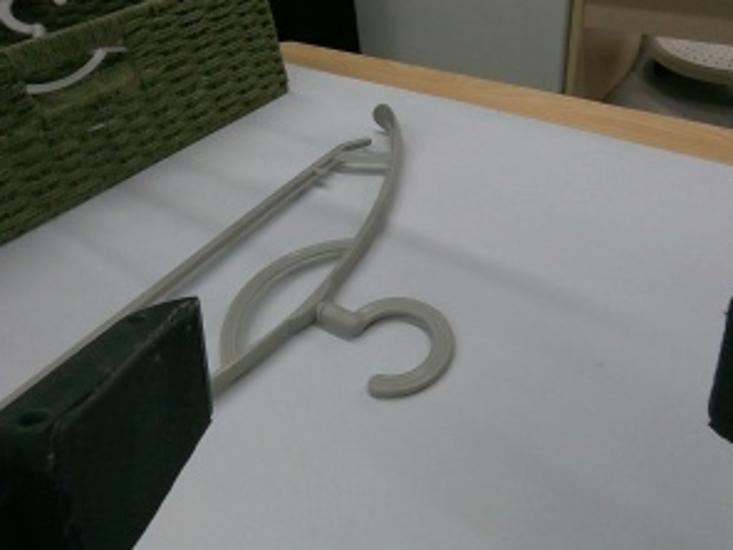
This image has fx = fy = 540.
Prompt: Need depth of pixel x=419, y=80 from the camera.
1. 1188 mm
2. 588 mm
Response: 2

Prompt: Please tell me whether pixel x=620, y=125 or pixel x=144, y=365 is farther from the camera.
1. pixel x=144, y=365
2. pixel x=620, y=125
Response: 2

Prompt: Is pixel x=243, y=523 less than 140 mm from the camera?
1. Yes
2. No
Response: 2

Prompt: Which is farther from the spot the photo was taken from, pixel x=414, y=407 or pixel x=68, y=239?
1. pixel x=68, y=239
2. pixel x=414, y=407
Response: 1

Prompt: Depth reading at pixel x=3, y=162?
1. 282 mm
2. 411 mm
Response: 2

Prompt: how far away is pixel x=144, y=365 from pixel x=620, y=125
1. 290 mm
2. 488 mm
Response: 2

